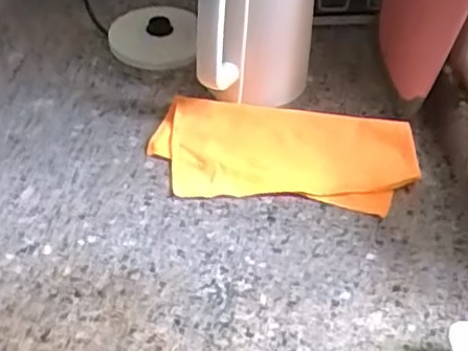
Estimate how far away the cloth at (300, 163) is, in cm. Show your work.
Edge pixels: (147, 143), (421, 174)
True size ~ 31.0 cm
Size in pixels = sqrt((421 - 147)**2 + (174 - 143)**2) = 276 px
Focal length ~ 640 px
Depth = focal length * true size / size in pixels = 640 * 31.0 / 276 = 71.9 cm
